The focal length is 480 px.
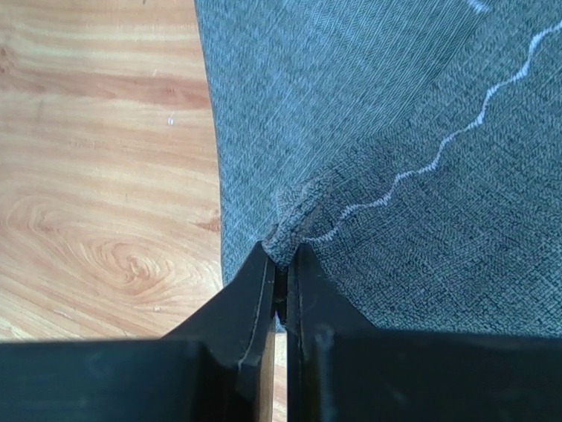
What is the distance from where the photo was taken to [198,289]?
0.842ft

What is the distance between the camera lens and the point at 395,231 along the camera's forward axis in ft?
0.621

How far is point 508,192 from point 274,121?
0.324 ft

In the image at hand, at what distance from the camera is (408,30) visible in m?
0.183

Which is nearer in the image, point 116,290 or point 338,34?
point 338,34

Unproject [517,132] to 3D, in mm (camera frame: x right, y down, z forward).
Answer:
(83, -28, 167)

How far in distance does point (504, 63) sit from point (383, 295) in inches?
3.80

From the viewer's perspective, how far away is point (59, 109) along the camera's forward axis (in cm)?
28.9

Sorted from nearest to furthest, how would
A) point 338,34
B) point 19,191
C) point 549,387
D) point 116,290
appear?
point 549,387 → point 338,34 → point 116,290 → point 19,191

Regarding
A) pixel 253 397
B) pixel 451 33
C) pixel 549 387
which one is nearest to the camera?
pixel 549 387

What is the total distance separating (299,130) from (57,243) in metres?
0.187

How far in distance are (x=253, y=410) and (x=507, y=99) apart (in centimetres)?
14.7

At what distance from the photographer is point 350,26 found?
0.194m

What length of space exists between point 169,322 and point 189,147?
99 mm

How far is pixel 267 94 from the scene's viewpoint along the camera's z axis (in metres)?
0.211

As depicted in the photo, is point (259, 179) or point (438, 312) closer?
point (438, 312)

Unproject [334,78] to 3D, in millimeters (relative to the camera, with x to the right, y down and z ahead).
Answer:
(23, -56, 201)

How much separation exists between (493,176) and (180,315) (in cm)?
17.5

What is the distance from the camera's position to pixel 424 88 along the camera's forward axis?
0.183 m

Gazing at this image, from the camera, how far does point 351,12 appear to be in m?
0.193

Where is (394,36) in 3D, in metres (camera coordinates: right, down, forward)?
(0.045, -0.069, 0.187)

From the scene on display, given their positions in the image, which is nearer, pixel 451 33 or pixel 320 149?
pixel 451 33

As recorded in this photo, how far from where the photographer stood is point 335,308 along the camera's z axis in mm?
94
